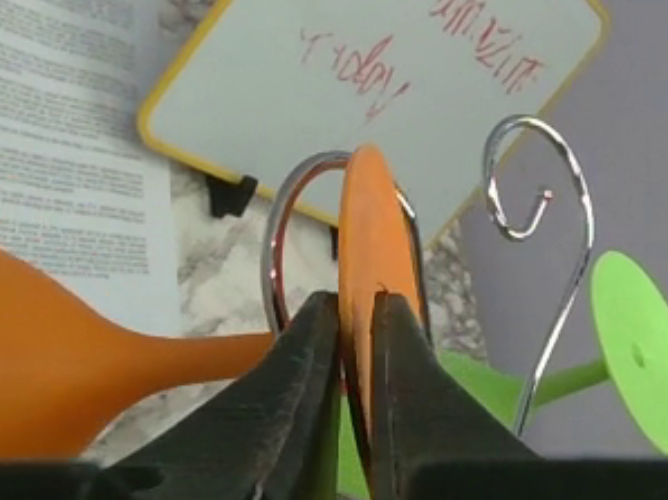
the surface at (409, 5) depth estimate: 620 mm.
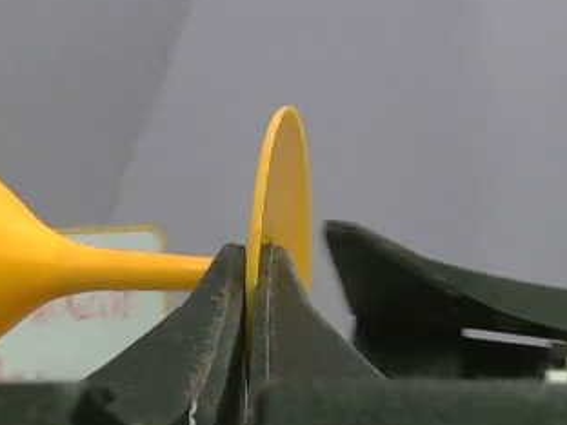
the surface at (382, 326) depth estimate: 321 mm.
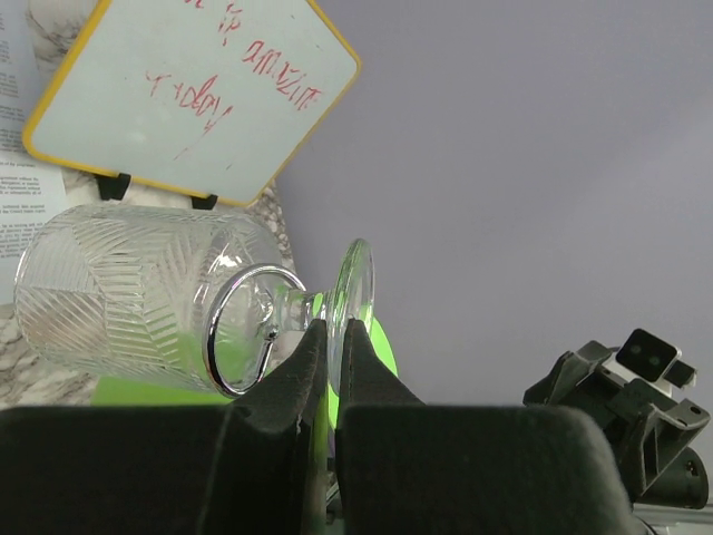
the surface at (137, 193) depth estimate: 525 mm.
